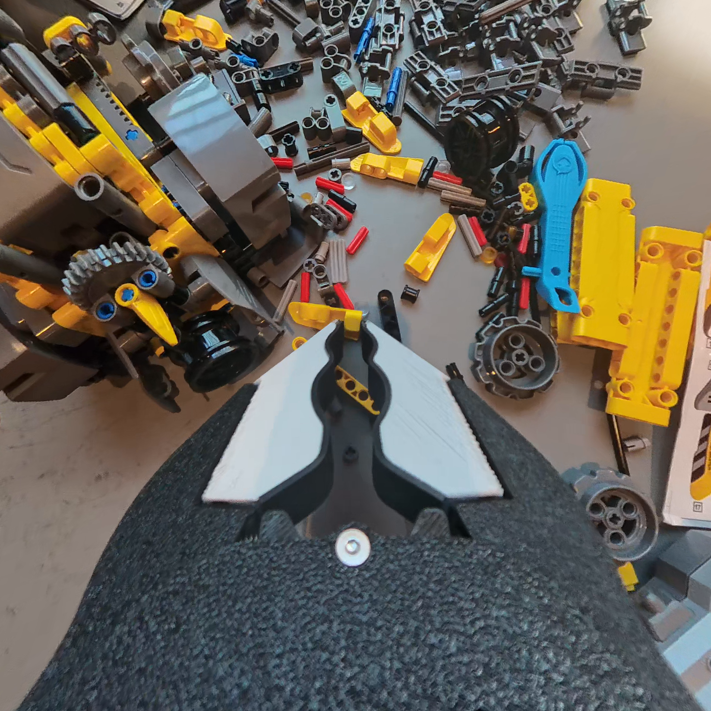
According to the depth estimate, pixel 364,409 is 15.1 cm from the camera.
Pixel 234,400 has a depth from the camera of 8.8 cm.
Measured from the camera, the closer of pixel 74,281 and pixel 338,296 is pixel 74,281.
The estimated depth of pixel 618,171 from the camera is 16.2 cm.
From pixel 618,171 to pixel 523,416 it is 14.2 cm.
